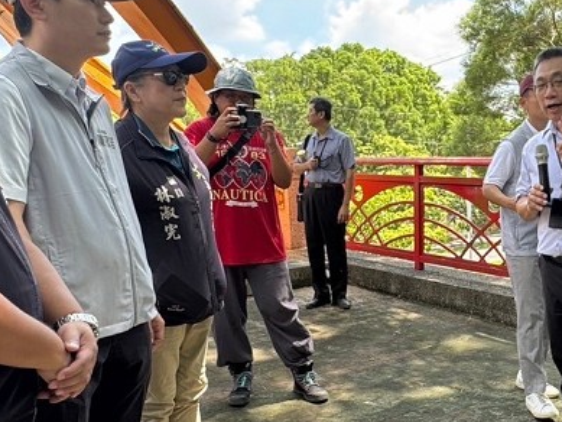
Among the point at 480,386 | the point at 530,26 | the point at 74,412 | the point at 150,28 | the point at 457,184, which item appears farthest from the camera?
the point at 530,26

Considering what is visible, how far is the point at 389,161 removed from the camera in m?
6.26

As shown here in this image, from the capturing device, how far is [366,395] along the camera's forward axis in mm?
3654

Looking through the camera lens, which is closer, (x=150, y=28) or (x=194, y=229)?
(x=194, y=229)

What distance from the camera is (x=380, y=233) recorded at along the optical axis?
6.59m

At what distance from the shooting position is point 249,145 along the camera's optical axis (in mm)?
3497

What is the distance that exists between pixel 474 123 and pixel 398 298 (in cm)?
1559

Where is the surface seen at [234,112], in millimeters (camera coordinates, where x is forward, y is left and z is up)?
(3136, 188, 481)

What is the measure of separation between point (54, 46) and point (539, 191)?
176cm

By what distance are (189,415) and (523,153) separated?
1.83m

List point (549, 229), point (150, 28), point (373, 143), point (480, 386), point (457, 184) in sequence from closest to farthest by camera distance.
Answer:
point (549, 229), point (480, 386), point (457, 184), point (150, 28), point (373, 143)

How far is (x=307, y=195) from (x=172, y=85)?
3118 millimetres

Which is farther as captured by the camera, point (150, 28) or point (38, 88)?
point (150, 28)

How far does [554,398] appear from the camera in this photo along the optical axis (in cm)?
325

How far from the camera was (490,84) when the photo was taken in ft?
57.8

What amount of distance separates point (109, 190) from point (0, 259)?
592 mm

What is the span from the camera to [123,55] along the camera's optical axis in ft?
7.98

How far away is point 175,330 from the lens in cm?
248

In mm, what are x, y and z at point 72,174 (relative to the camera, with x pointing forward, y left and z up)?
(1864, 520, 105)

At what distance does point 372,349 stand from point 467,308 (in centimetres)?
109

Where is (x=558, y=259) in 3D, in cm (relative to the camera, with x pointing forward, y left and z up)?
(236, -112, -20)

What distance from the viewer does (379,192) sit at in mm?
6592

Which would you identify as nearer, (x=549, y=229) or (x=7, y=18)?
(x=549, y=229)
